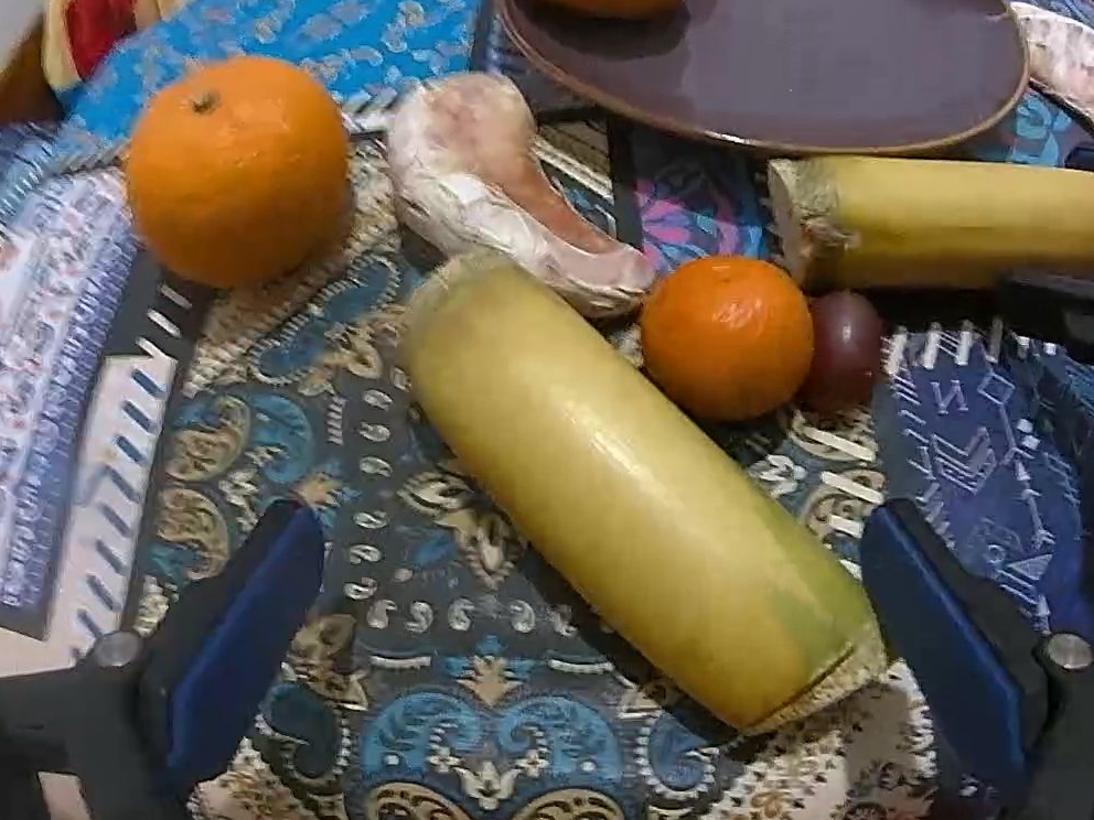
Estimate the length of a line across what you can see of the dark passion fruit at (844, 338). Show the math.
Real size ≈ 2.8 cm
Endpoints: (835, 412), (851, 292)
Apparent size = √((851 − 835)² + (412 − 292)²) = 121 px
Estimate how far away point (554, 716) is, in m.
0.11
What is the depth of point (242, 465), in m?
0.15
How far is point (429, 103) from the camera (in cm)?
18.7
